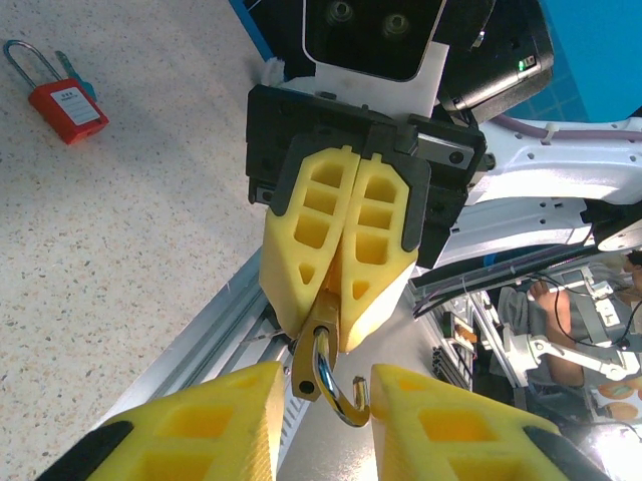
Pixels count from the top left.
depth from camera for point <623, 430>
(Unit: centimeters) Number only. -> 325.3
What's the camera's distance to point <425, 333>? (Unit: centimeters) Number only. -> 83.2
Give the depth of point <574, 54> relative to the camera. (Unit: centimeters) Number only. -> 58.3
